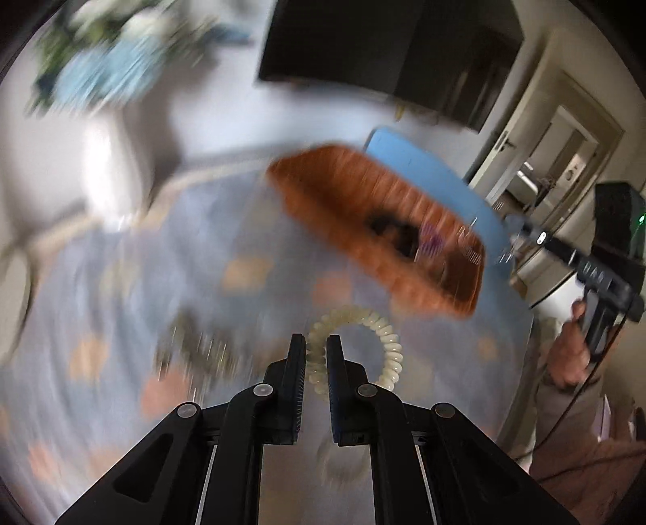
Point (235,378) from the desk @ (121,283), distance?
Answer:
Close to 16 cm.
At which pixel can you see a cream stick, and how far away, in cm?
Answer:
I'd need a view that shows the cream stick, and this one doesn't.
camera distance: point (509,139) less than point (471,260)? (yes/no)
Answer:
No.
